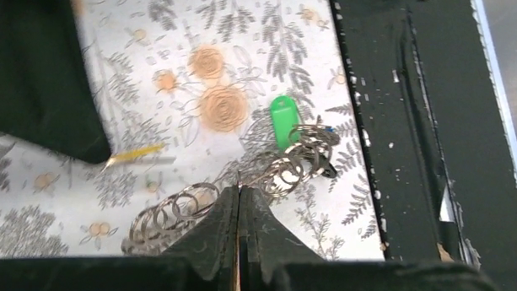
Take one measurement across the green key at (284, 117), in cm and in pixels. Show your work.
Physical span: about 4.2 cm
Edges: (280, 96), (290, 143)
Span in pixels = sqrt((290 - 280)^2 + (143 - 96)^2) = 48 px
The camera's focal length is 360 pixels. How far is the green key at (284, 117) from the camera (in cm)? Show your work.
Depth = focal length * physical span / span in pixels = 360 * 4.2 / 48 = 31.5 cm
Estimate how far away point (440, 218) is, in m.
0.300
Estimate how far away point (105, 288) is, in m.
0.031
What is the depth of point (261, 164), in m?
0.303
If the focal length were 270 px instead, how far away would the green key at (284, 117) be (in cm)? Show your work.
Depth = focal length * physical span / span in pixels = 270 * 4.2 / 48 = 23.6 cm
